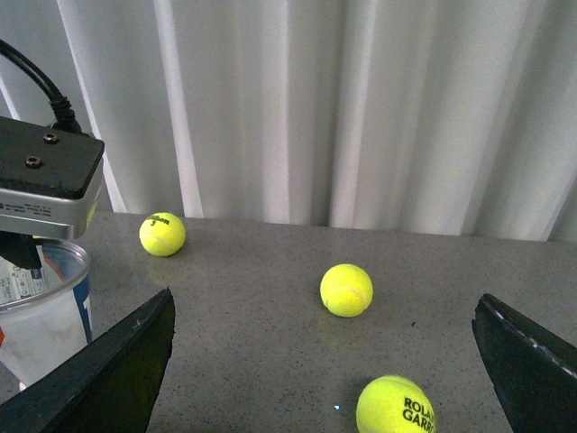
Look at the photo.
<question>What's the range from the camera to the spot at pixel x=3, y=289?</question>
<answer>24.9 cm</answer>
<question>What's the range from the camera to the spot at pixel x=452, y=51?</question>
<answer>51.9 cm</answer>
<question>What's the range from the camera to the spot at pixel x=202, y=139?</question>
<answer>60.4 cm</answer>
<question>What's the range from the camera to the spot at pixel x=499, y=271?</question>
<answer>56.3 cm</answer>
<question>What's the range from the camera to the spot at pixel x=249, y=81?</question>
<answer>57.1 cm</answer>
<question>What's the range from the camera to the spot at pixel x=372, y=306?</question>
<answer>48.9 cm</answer>
